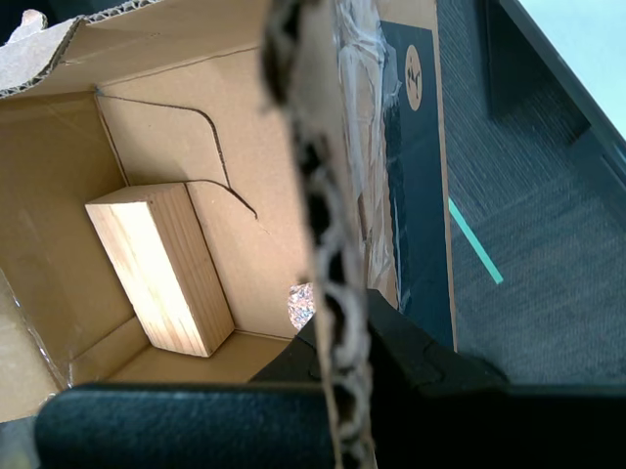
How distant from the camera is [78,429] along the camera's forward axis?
36 mm

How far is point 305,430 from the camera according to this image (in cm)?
3.6

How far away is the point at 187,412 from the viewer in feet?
0.116

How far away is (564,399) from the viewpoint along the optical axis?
0.115 ft

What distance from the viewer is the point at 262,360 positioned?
0.278 m

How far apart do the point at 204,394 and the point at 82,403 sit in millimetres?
12

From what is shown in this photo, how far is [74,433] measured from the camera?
0.118 ft

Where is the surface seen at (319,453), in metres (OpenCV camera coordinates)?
(0.000, 0.021, 0.037)

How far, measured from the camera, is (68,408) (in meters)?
0.035

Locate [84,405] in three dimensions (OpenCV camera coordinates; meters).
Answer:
(-0.022, 0.016, 0.035)

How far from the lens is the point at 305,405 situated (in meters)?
0.035

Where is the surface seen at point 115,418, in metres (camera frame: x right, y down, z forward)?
(-0.019, 0.017, 0.035)

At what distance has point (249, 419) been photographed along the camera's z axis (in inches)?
1.40

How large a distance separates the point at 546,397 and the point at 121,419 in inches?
1.56
